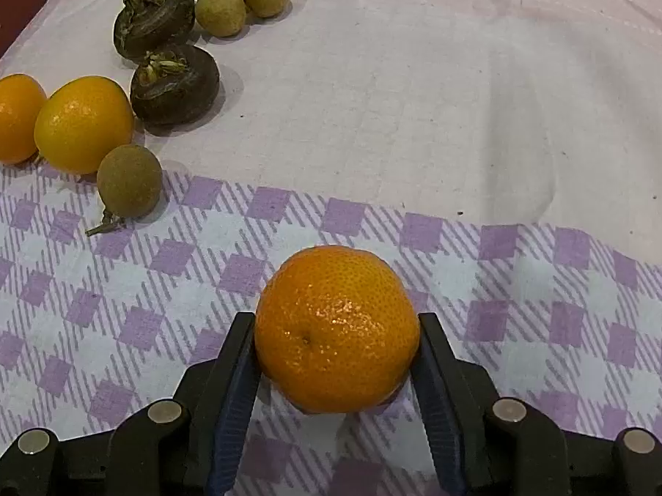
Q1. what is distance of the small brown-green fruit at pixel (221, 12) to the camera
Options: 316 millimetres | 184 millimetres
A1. 184 millimetres

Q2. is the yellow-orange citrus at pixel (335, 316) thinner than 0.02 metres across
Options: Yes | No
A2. No

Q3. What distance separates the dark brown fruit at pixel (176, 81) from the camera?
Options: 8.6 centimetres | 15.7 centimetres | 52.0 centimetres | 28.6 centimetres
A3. 15.7 centimetres

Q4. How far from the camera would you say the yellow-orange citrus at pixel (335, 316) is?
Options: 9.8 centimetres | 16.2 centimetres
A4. 9.8 centimetres

